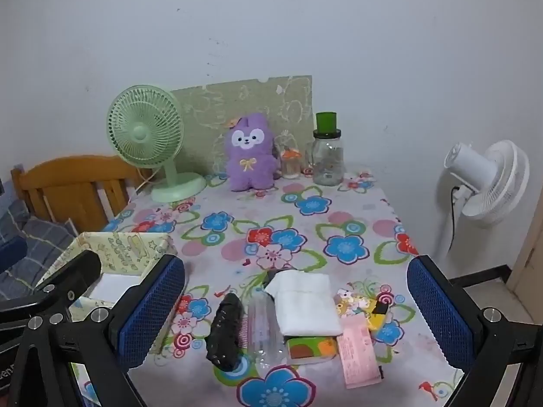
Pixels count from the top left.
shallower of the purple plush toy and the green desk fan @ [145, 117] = The green desk fan
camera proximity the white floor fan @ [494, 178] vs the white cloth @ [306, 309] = The white cloth
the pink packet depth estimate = 245 mm
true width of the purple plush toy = 123 mm
